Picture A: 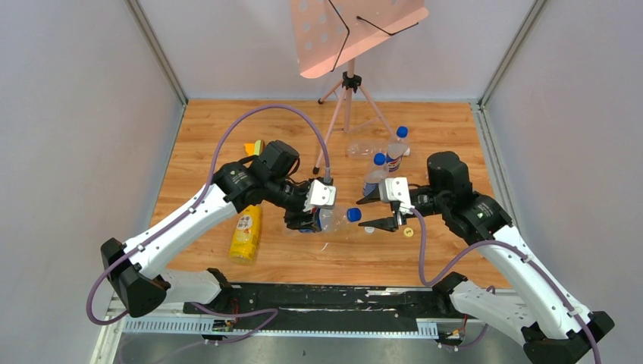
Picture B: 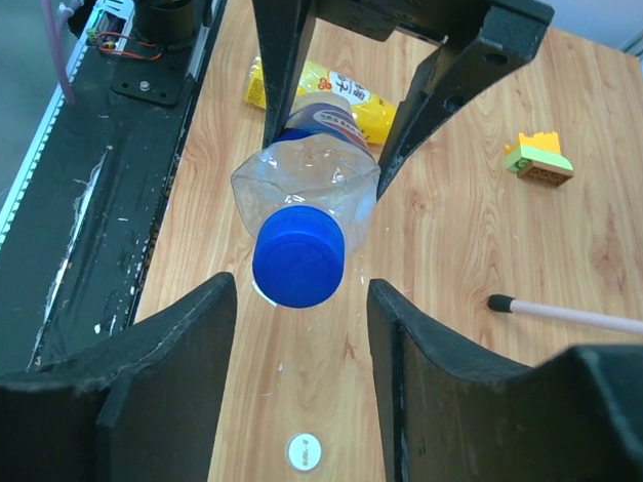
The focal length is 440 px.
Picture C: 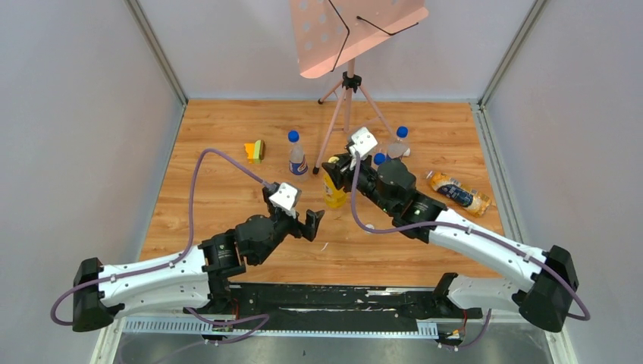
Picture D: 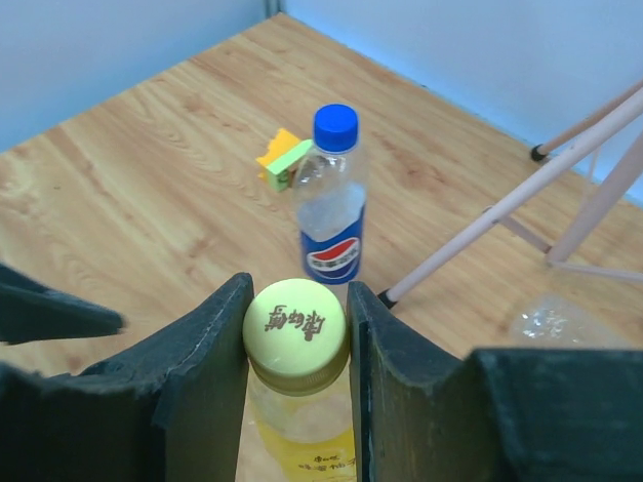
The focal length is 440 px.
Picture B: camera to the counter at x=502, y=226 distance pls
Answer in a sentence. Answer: The counter at x=502, y=226 sits about 54.9 cm away.
